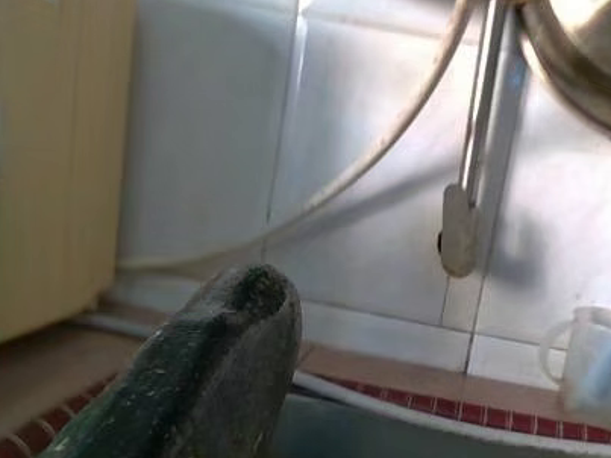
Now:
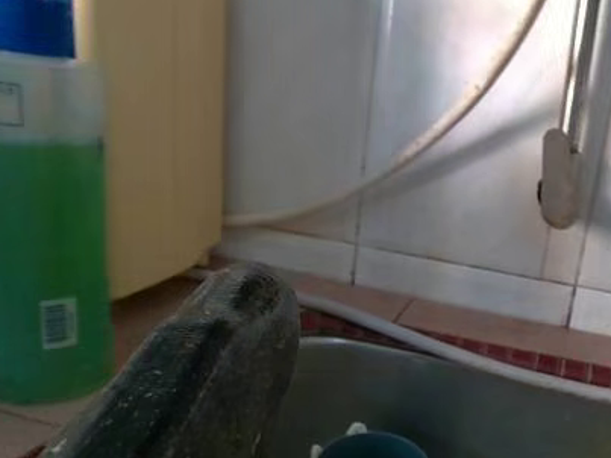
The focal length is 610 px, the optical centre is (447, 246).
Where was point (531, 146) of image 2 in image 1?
[432, 199]
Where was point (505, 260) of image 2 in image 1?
[406, 307]
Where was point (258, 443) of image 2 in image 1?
on the gripper
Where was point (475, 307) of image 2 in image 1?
[376, 353]
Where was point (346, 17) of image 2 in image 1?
[256, 69]
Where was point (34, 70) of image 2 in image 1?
out of view
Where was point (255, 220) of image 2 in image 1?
[151, 264]
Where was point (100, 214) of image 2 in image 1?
out of view
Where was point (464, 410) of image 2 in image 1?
[364, 456]
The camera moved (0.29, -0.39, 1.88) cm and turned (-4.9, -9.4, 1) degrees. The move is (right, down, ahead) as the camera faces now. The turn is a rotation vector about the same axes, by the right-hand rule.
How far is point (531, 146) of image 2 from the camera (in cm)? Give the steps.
In image 1: (432, 199)
Lens distortion: small
Without the rotation = (432, 199) rotated by (4.9, 9.4, -1) degrees = (532, 145)
Shift in x = 532 - 531 = 1 px, too small to triangulate
Depth by eye ≈ 49.1 cm
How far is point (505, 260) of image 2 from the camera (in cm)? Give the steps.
In image 1: (406, 307)
Lens distortion: small
Without the rotation = (406, 307) rotated by (4.9, 9.4, -1) degrees = (507, 254)
Shift in y = 254 - 260 = -6 px, too small to triangulate
Depth by eye ≈ 51.7 cm
